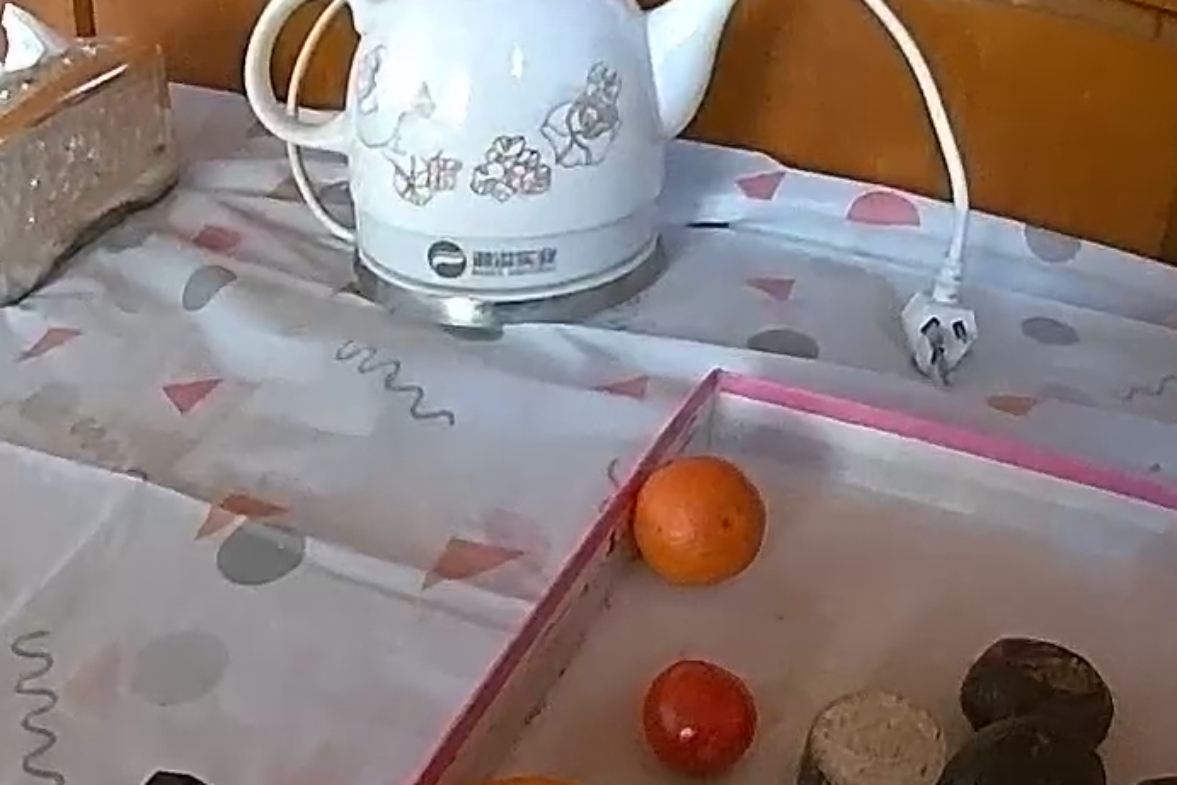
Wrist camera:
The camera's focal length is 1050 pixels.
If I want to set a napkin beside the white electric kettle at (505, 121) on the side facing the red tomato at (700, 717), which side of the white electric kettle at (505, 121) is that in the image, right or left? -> Right
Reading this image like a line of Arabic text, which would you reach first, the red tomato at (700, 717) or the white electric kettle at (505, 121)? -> The red tomato
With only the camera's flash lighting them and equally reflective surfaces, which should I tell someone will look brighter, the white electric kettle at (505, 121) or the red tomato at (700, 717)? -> The red tomato
